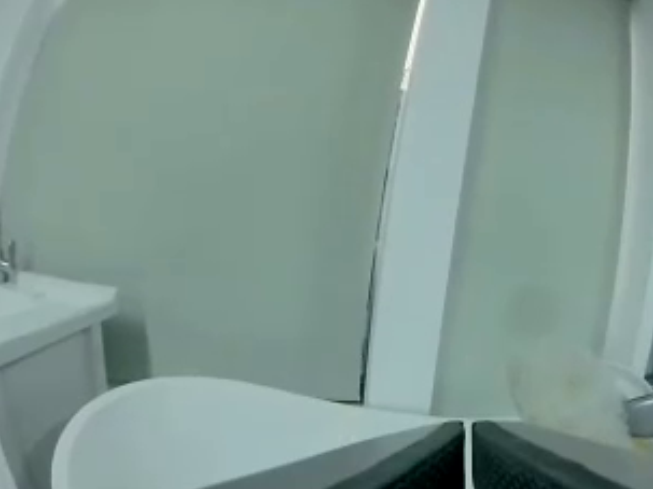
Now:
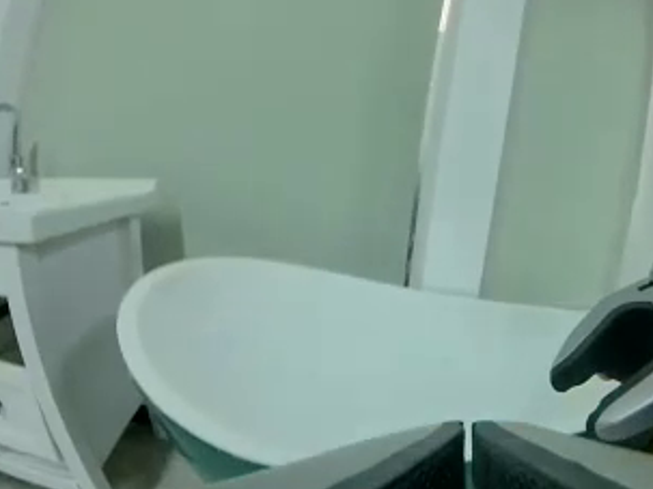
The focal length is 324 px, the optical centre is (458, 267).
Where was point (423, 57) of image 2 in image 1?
[374, 162]
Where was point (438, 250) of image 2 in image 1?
[386, 365]
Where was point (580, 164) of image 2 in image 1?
[548, 260]
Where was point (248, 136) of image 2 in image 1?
[205, 245]
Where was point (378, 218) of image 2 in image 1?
[331, 326]
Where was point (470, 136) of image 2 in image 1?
[417, 249]
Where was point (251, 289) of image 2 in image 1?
[192, 408]
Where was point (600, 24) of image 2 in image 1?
[566, 110]
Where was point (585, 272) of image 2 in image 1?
[558, 370]
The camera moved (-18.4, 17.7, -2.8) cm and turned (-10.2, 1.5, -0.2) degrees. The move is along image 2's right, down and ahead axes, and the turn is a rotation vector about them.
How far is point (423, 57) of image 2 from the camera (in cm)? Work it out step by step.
Same point in image 1: (374, 162)
Lens distortion: too large to triangulate
Depth by eye ≈ 96.9 cm
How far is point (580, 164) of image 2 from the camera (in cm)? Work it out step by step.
Same point in image 1: (548, 260)
Lens distortion: too large to triangulate
Depth by eye ≈ 125.1 cm
